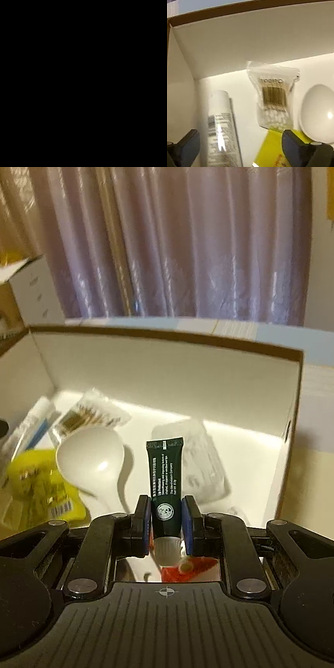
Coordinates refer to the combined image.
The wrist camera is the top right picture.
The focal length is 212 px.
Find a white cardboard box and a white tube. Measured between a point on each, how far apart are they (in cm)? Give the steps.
White cardboard box: at (177, 61), depth ≈ 22.7 cm
White tube: at (224, 137), depth ≈ 23.0 cm
Difference in the image plane ≈ 10.0 cm
Depth difference = 23.0 − 22.7 = 0.3 cm
Total distance = √(difference in the image plane² + depth difference²) = √(10.0² + 0.3²) = 10.0 cm
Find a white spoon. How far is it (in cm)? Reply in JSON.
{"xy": [325, 115], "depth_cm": 24.8}
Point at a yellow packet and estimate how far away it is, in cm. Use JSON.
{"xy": [271, 163], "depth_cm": 20.9}
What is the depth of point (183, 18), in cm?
21.5
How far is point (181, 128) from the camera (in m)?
0.189
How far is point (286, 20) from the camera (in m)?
0.239
